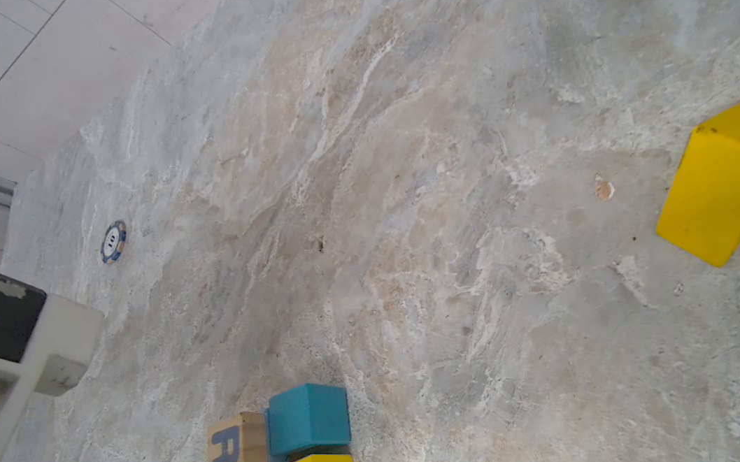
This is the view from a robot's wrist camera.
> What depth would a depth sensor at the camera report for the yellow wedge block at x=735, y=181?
14.8 centimeters
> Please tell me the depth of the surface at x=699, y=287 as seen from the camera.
16.1 centimeters
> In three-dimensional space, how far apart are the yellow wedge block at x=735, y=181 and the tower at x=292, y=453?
22.7 centimeters
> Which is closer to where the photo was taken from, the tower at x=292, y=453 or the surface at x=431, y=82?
the tower at x=292, y=453
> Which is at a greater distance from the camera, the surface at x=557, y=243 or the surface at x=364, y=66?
the surface at x=364, y=66
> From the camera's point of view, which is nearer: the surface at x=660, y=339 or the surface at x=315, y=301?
the surface at x=660, y=339
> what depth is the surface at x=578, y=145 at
21.8 centimeters
